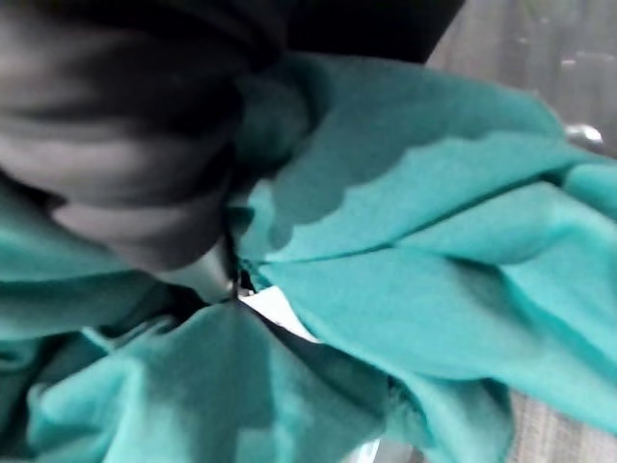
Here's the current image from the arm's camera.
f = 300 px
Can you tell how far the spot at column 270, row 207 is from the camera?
~7 centimeters
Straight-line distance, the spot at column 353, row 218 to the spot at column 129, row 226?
~5 centimeters
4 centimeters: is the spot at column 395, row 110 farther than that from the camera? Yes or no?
yes
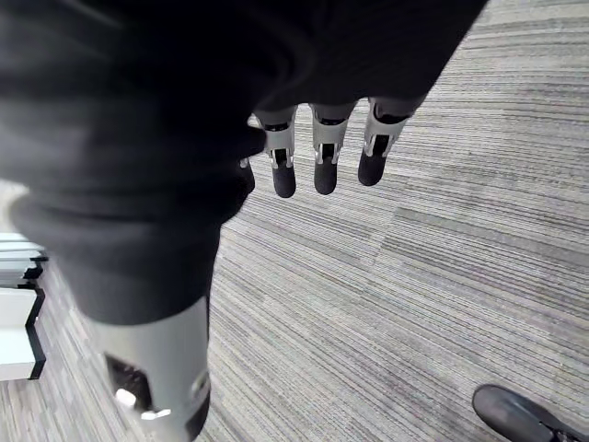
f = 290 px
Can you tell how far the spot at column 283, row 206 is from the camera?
~80 centimeters
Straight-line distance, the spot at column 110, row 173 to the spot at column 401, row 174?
~65 centimeters
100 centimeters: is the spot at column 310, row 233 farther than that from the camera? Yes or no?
no
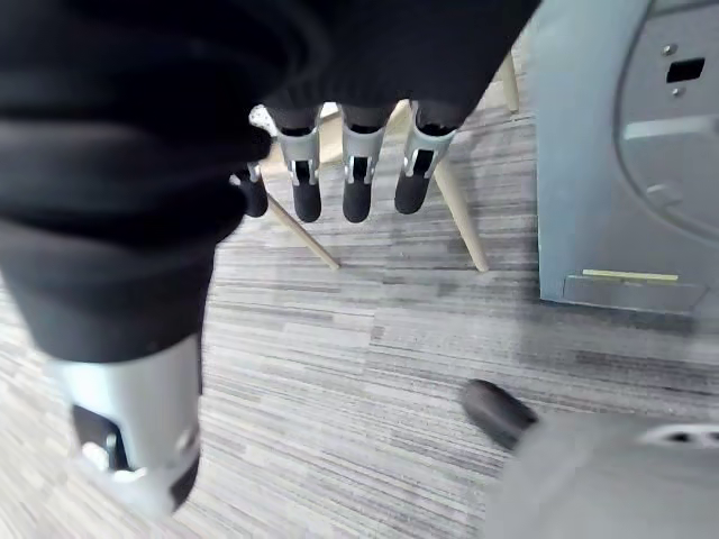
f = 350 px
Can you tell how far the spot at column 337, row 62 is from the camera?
~7 centimeters
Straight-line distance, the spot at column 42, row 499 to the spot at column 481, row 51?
~152 centimeters
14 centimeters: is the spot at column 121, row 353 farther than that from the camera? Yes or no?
no
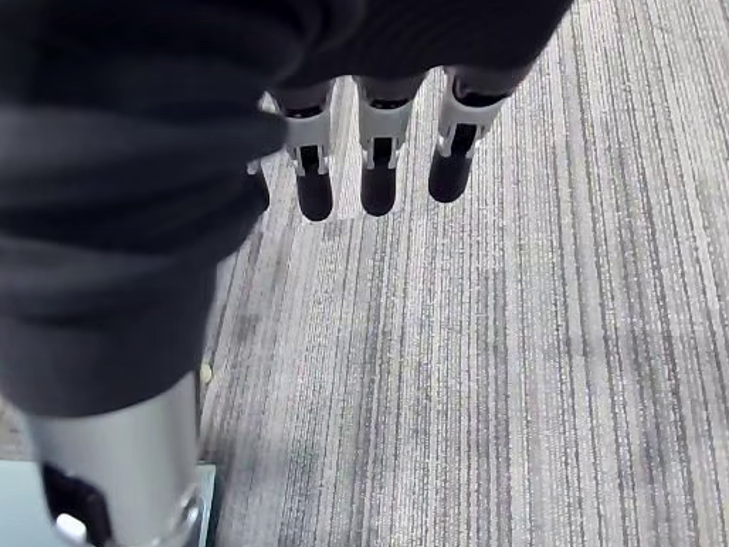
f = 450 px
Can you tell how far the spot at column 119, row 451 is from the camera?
~7 centimeters
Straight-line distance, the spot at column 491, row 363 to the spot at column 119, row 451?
~40 centimeters
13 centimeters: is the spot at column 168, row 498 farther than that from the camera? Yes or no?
no
